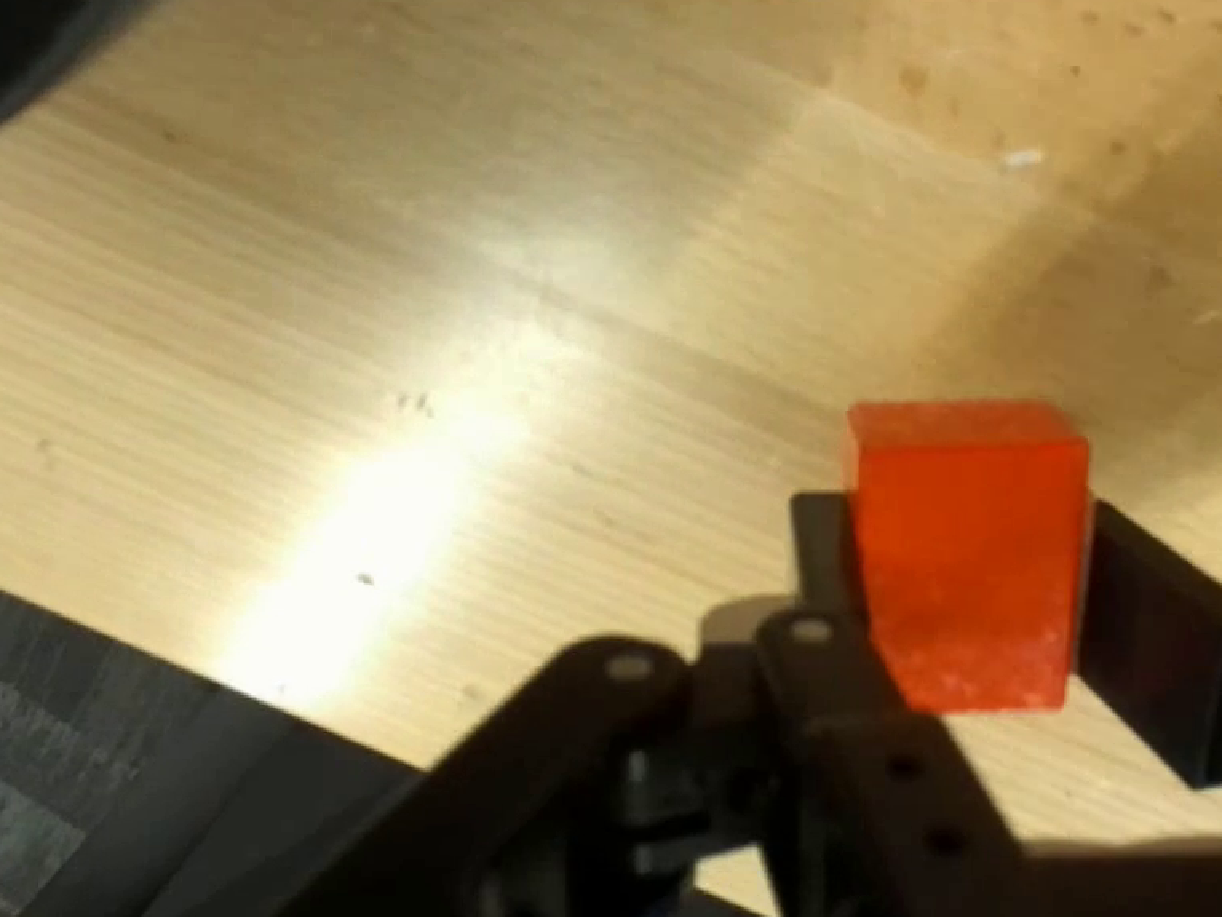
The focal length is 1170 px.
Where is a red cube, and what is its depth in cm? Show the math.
Position in the image: (972, 551)
Endpoints: (968, 401), (975, 711)
Span in the image = √((975 - 968)² + (711 - 401)²) = 310 px
Real span ≈ 4.3 cm
Depth = focal length · real span / span in the image = 1170 · 4.3 / 310 = 16.2 cm
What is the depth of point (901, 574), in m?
0.153
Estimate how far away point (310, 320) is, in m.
0.200
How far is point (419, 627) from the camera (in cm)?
23.3
